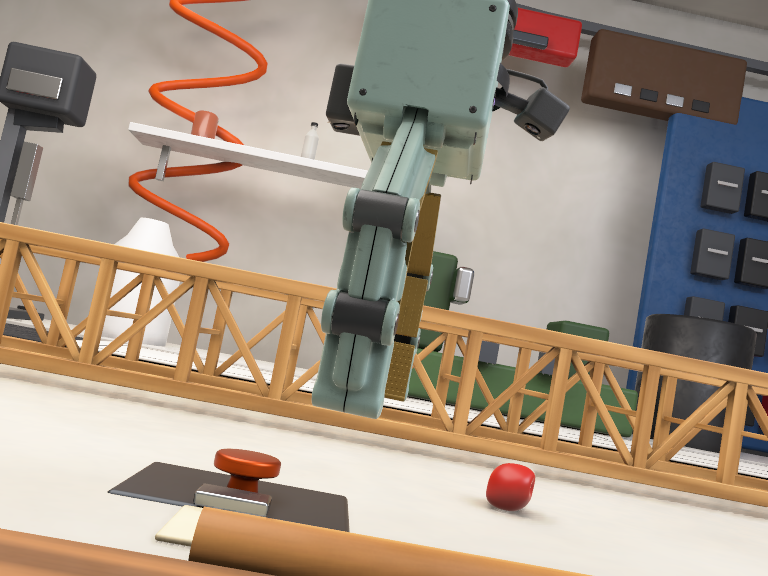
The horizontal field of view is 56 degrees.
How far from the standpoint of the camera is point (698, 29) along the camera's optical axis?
3.651m

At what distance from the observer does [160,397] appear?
1.289 meters

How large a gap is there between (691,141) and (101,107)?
2733 millimetres

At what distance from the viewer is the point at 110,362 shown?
1428 millimetres

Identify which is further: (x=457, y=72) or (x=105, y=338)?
(x=105, y=338)

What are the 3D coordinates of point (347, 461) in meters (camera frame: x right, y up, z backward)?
(-0.049, -0.234, -0.969)

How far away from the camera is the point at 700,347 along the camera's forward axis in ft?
8.554

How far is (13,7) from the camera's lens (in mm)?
3435

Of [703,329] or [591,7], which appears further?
[591,7]

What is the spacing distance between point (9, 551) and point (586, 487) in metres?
0.992

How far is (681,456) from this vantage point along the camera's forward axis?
2.041 m

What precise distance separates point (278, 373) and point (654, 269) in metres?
2.380

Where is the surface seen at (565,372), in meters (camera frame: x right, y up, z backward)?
(0.309, -0.144, -1.224)

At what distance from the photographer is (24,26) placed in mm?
3431

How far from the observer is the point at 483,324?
1.220 m

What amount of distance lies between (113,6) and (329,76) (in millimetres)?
1091

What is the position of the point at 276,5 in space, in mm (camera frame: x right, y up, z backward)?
(-527, 1385, -3519)

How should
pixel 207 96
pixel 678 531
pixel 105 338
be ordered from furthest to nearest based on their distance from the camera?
pixel 207 96, pixel 105 338, pixel 678 531

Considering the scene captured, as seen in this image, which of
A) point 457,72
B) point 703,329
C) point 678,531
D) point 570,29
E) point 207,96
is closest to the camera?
point 457,72

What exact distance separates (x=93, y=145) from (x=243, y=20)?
0.941 metres

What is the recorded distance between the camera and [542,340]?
1.224 metres

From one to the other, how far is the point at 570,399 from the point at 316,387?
2.165m

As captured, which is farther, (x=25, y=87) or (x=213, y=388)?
(x=25, y=87)
